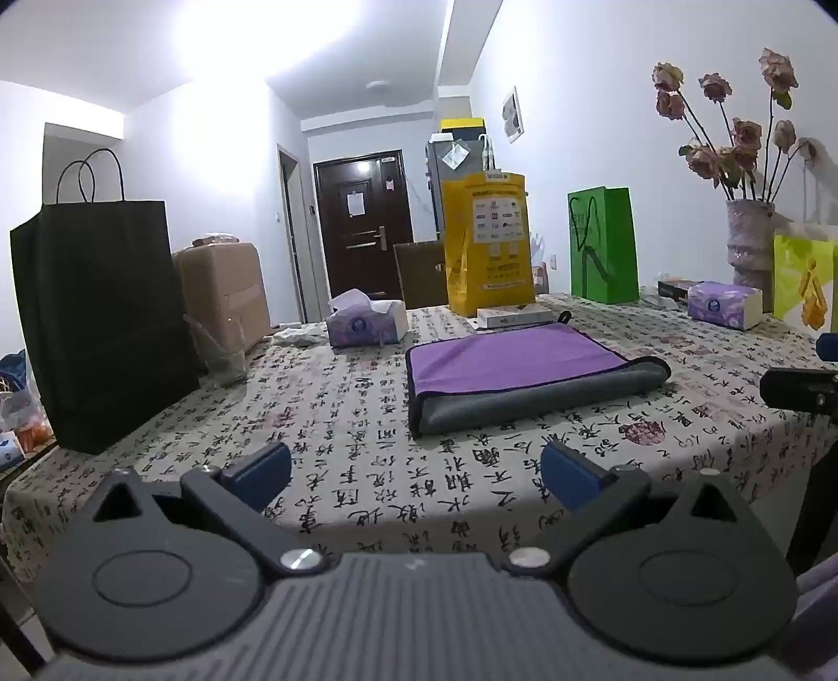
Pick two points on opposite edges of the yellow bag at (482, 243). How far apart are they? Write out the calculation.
True size: about 19.7 cm
Opposite edges: (444, 247), (529, 239)
Size in pixels = sqrt((529 - 444)^2 + (247 - 239)^2) = 85 px
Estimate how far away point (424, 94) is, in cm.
400.2
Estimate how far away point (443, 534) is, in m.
0.26
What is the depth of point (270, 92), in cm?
317.8
